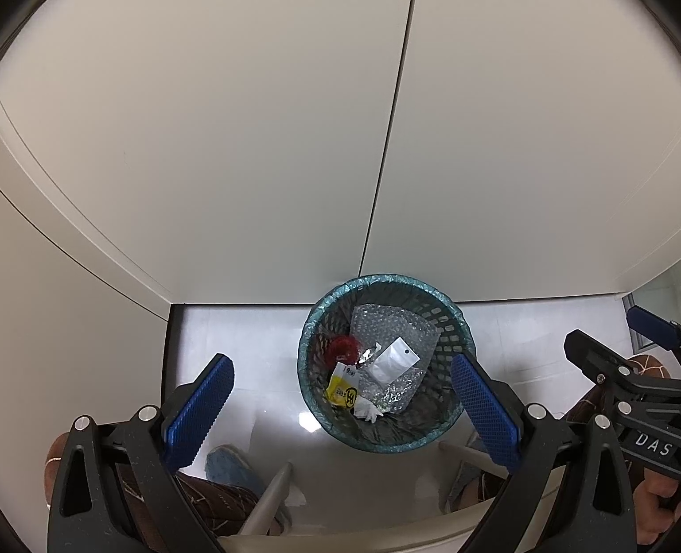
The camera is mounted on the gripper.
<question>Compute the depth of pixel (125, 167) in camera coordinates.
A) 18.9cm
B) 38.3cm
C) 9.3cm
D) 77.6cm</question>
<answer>A</answer>
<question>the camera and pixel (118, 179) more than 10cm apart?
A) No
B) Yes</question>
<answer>B</answer>
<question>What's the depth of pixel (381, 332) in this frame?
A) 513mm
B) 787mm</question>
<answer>A</answer>
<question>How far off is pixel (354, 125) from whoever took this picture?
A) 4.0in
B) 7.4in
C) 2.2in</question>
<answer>B</answer>
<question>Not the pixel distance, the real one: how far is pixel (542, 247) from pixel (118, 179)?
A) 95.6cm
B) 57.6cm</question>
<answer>B</answer>
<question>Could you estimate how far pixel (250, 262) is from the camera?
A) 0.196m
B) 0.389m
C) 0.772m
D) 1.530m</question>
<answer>B</answer>
